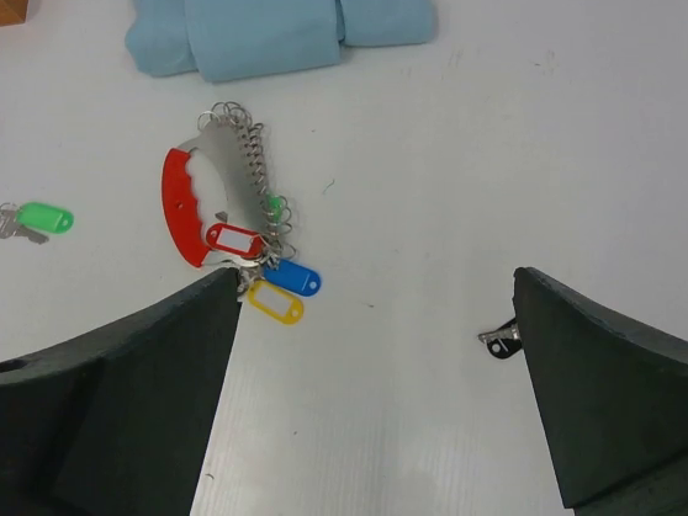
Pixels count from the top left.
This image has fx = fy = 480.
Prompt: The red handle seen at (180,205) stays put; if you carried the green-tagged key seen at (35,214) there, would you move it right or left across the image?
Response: right

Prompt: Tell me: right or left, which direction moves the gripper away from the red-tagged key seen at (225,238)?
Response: right

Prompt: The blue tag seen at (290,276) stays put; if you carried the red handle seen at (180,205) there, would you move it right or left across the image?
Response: right

